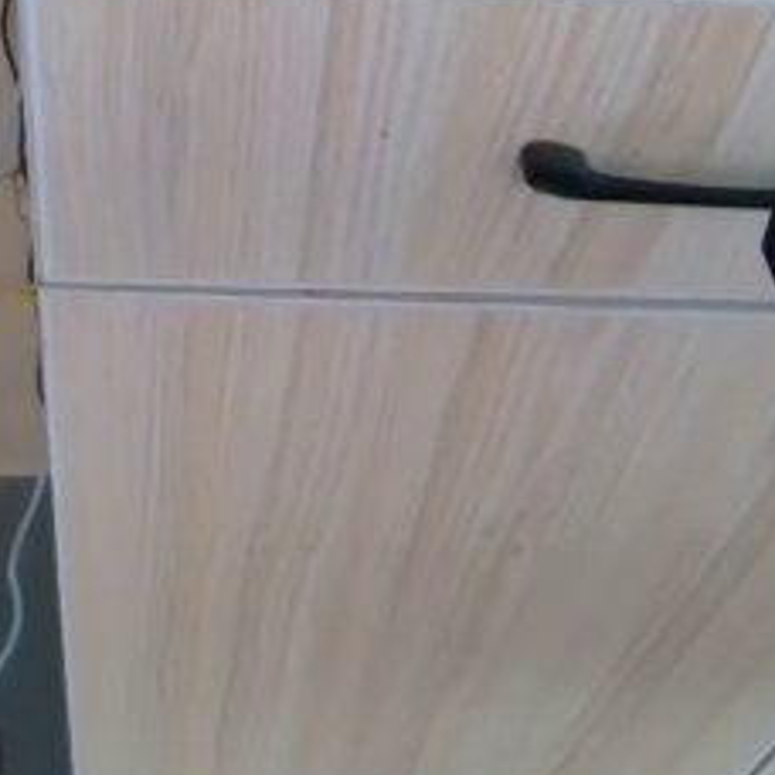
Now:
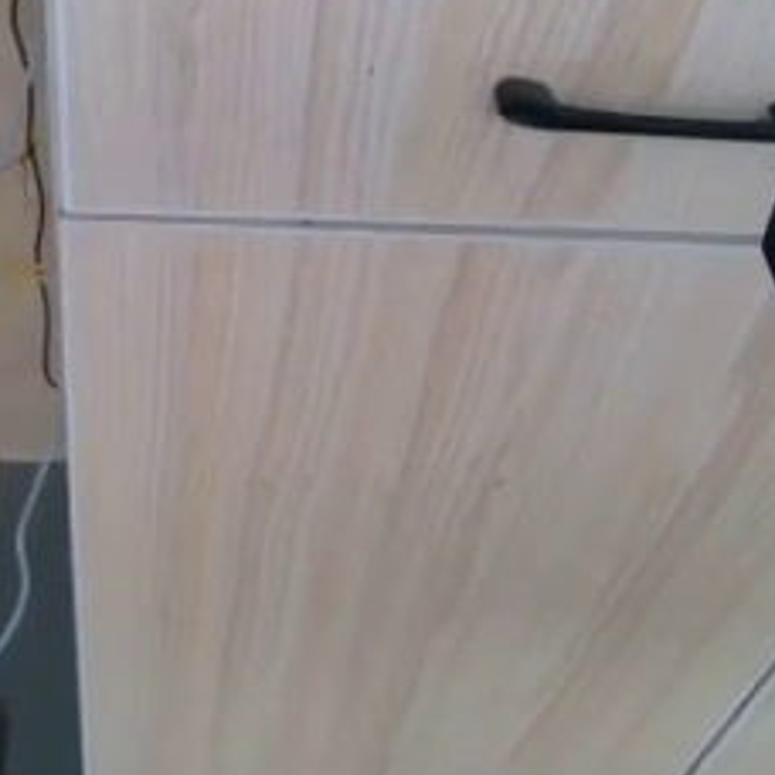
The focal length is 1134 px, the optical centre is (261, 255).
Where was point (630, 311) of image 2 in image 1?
[662, 379]
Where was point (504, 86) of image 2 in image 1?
[531, 151]
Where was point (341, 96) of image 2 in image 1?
[349, 160]
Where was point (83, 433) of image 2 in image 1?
[70, 493]
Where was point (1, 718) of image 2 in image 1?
out of view
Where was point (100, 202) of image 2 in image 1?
[83, 270]
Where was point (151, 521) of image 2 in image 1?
[143, 586]
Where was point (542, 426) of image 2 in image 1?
[562, 493]
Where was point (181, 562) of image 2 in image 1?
[176, 626]
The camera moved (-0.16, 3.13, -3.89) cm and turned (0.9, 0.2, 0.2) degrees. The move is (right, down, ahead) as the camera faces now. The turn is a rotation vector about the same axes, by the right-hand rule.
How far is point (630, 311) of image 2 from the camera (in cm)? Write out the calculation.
Same point in image 1: (662, 379)
Lens distortion: small
With the camera's turn undone = (662, 379) rotated by (-0.9, -0.2, -0.2) degrees = (659, 395)
Parallax in y = 395 - 311 = 84 px
Pixels from centre = 395 - 255 = 140 px
Depth = (focal length * move down - pixels from centre * move ahead) / parallax = (1134 * 3.13 - 140 * (-3.89)) / 84 = (3549.42 - (-544.6)) / 84 = 4094.02 / 84 = 48.7 cm
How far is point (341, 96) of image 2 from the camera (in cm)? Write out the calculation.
Same point in image 1: (349, 160)
Lens distortion: small
With the camera's turn undone = (349, 160) rotated by (-0.9, -0.2, -0.2) degrees = (345, 178)
Parallax in y = 178 - 96 = 82 px
Pixels from centre = 178 - 255 = -77 px
Depth = (focal length * move down - pixels from centre * move ahead) / parallax = (1134 * 3.13 - (-77) * (-3.89)) / 82 = (3549.42 - 299.53) / 82 = 3249.89 / 82 = 39.6 cm
